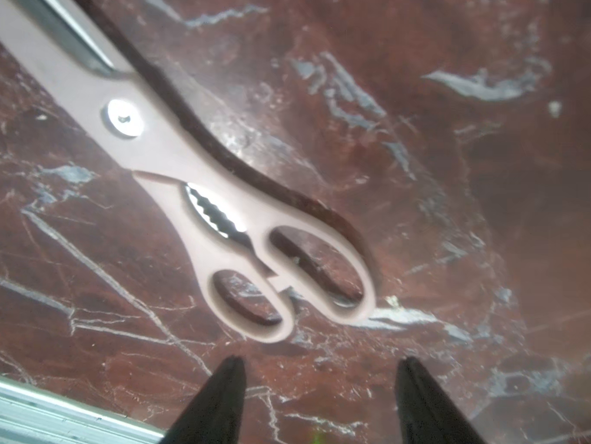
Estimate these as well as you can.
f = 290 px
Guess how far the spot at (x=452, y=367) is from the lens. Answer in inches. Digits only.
6.9

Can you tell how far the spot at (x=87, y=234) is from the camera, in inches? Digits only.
5.5

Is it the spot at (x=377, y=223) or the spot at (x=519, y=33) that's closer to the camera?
spot at (x=519, y=33)

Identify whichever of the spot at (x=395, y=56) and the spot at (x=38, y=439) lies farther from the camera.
spot at (x=38, y=439)

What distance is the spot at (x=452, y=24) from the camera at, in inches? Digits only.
3.3

